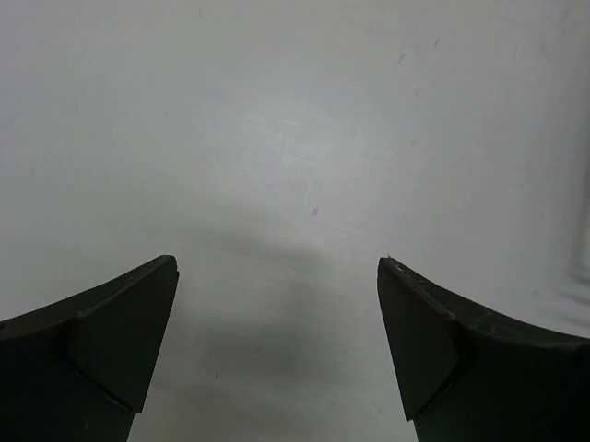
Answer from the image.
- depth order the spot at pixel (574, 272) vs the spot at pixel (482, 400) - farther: spot at pixel (574, 272)
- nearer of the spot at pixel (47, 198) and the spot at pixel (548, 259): spot at pixel (47, 198)
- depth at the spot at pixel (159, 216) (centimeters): 19.4
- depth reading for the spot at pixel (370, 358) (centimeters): 20.8
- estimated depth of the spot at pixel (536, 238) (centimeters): 22.6
